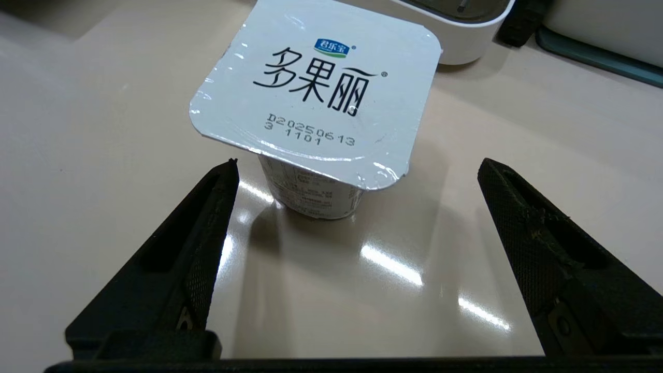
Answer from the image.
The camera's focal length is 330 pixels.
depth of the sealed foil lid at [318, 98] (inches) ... 4.0
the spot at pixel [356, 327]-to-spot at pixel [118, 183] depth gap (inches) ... 1.0
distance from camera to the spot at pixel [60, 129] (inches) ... 6.6
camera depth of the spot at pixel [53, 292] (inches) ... 5.4
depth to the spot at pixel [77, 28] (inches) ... 7.7
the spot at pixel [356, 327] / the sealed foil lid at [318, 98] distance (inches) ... 3.5
